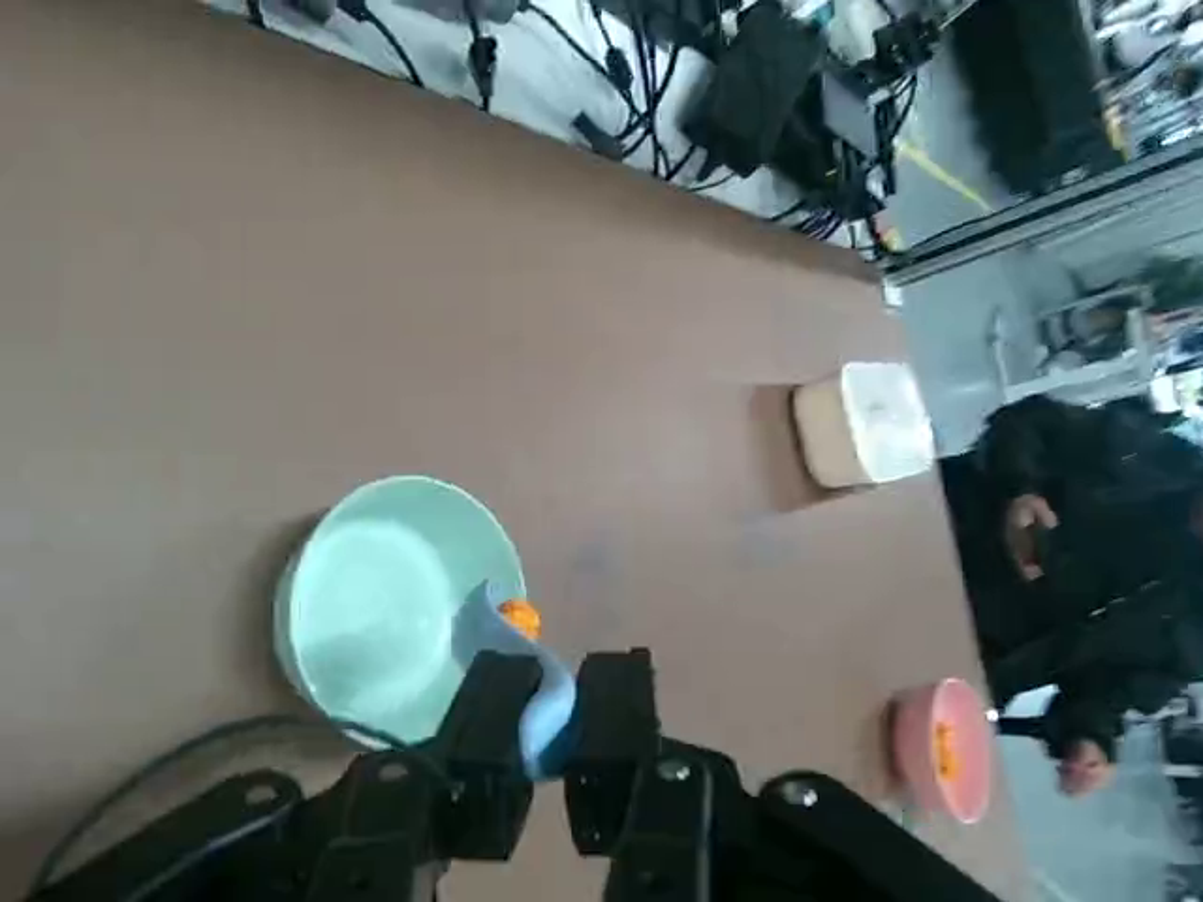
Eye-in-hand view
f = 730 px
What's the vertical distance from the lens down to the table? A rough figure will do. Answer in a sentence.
The camera is at 33 centimeters.
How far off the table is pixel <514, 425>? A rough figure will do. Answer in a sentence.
It's 0 centimeters up.
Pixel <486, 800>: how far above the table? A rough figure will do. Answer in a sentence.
It's 24 centimeters up.
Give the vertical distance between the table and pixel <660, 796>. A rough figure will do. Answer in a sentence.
Its height is 26 centimeters.
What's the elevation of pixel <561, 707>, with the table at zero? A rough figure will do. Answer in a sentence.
Its height is 23 centimeters.
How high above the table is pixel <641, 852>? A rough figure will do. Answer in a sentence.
Its height is 27 centimeters.
